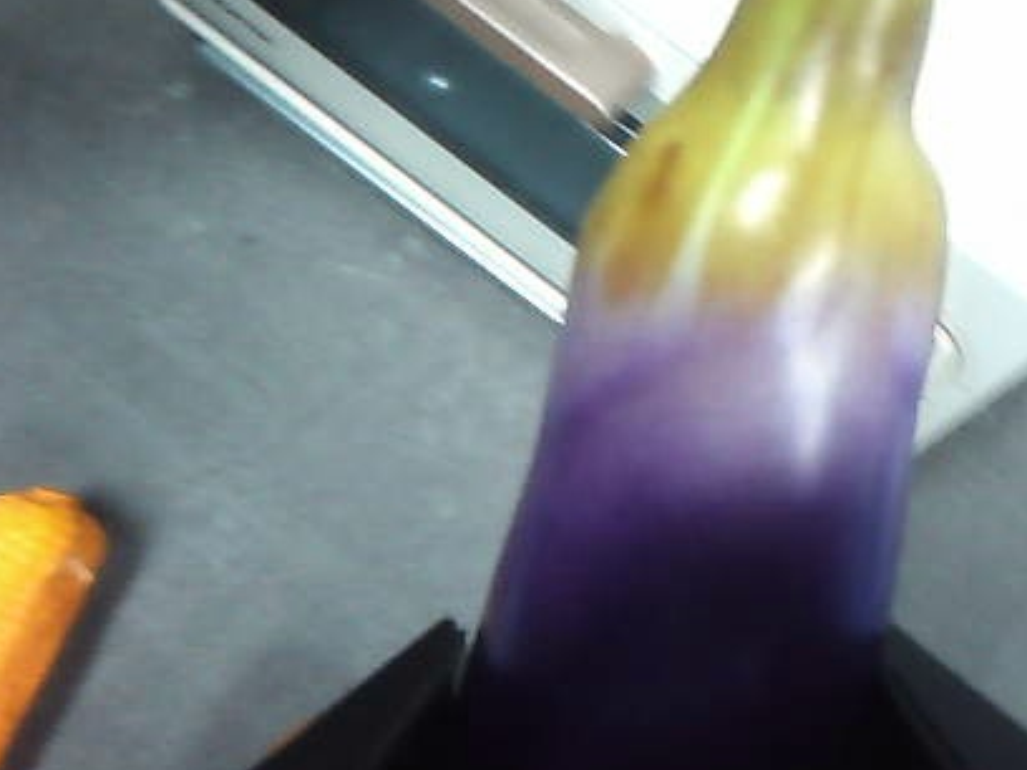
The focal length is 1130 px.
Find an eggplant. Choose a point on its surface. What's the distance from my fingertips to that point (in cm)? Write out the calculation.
Where the fingertips would meet: at (658, 651), depth: about 12.3 cm
Eggplant: at (718, 534), depth: about 9.1 cm
Forward = object depth - fingertip depth = 9.1 - 12.3 = -3.2 cm
Right of the fingertips: about 0.5 cm
Down from the fingertips: about -1.7 cm
Distance = sqrt(forward^2 + right^2 + down^2) = sqrt((-3.2)^2 + 0.5^2 + (-1.7)^2) = 3.7 cm
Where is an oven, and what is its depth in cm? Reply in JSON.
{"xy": [1005, 56], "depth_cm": 34.9}
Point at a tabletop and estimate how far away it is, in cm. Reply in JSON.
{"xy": [127, 285], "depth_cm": 45.8}
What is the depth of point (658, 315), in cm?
9.4
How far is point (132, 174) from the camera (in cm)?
47.7
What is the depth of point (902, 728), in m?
0.096
